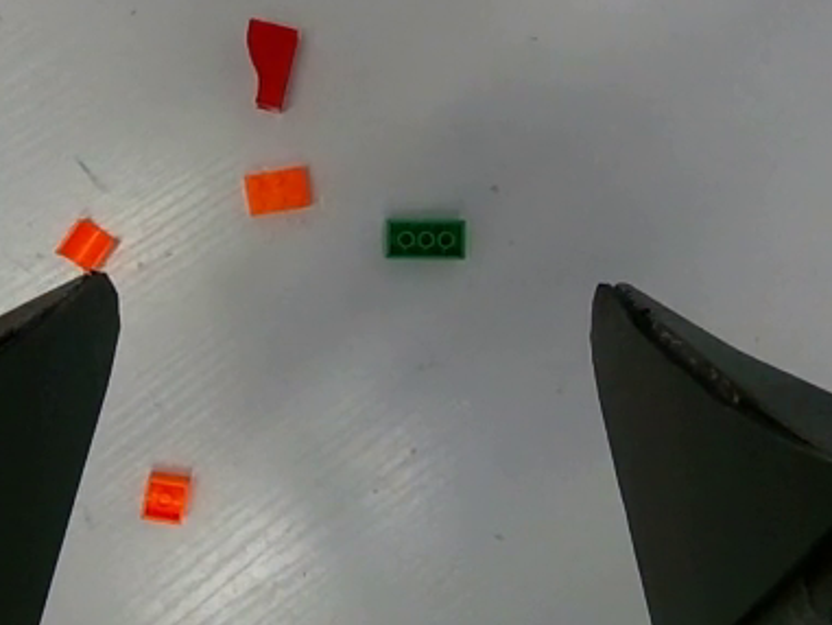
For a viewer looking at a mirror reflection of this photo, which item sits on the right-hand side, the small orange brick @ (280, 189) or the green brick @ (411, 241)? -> the small orange brick
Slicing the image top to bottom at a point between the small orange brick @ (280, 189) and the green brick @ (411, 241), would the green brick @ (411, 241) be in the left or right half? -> right
